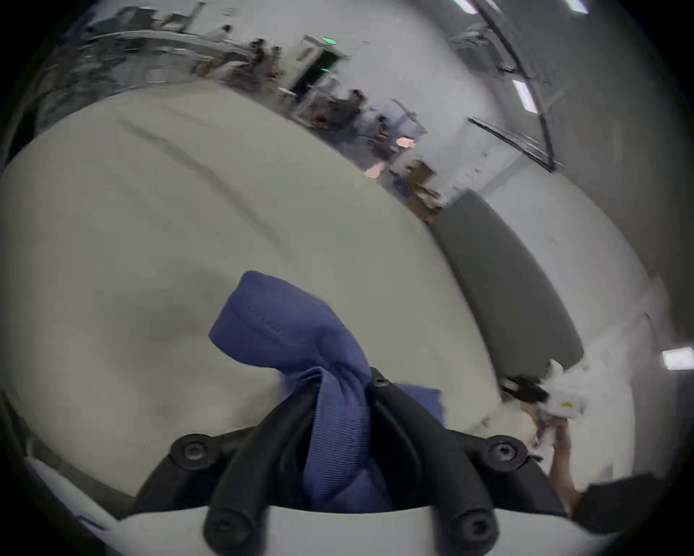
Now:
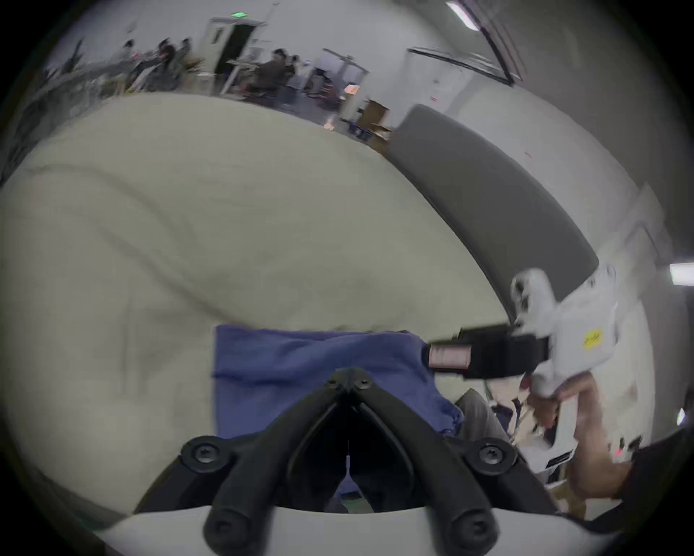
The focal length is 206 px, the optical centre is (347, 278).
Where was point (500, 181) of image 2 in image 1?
[521, 278]
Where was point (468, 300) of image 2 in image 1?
[471, 377]
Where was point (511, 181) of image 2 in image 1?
[530, 281]
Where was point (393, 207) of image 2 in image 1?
[431, 288]
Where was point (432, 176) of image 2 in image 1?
[464, 259]
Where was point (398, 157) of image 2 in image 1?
[438, 232]
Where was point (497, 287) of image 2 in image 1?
[495, 369]
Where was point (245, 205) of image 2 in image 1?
[343, 273]
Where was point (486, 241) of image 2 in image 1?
[496, 328]
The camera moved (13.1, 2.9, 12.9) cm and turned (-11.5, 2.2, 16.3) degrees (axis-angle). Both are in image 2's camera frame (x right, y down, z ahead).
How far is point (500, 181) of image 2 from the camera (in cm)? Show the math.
In image 1: (521, 278)
Lens distortion: too large to triangulate
Estimated depth: about 73.7 cm
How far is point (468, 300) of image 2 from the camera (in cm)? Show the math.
In image 1: (471, 377)
Lens distortion: too large to triangulate
Estimated depth: about 52.8 cm
